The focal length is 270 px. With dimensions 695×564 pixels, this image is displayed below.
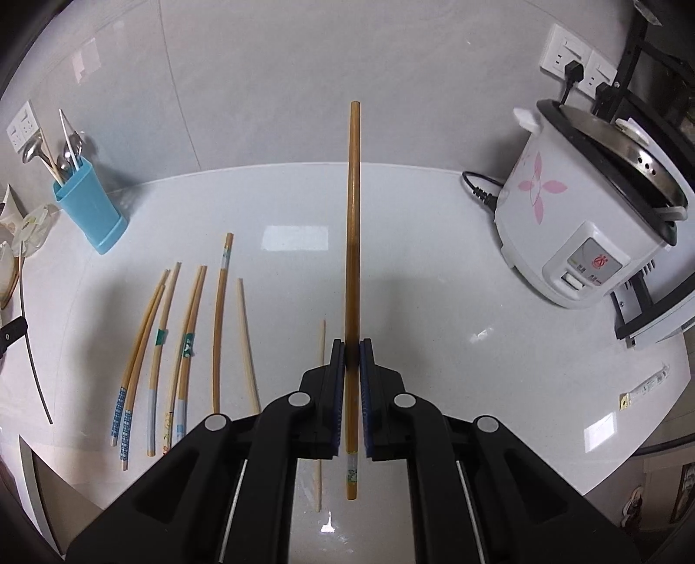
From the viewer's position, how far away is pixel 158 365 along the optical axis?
22.6 cm

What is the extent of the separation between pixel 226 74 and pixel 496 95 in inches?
15.02

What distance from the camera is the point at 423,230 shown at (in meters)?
0.344

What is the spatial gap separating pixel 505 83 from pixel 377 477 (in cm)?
50.9

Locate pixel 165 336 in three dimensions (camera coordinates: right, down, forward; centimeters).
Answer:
(-21.5, 6.1, 24.6)

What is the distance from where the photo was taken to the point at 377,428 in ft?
0.236

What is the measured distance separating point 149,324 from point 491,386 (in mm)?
395

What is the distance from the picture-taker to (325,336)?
0.869 feet

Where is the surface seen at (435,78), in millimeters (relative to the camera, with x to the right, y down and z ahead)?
(109, -275, 271)

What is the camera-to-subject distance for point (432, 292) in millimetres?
298

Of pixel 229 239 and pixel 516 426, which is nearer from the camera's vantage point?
pixel 516 426

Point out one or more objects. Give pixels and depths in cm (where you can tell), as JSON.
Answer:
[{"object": "rice cooker", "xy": [582, 226]}, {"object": "white round table", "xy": [435, 269], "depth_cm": 31.4}]

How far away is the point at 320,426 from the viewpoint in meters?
0.072

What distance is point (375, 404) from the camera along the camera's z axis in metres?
0.080

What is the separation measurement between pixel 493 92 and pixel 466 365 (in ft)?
1.227

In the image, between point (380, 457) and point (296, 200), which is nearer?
point (380, 457)

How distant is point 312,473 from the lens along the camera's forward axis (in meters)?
0.196

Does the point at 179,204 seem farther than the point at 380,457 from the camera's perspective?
Yes
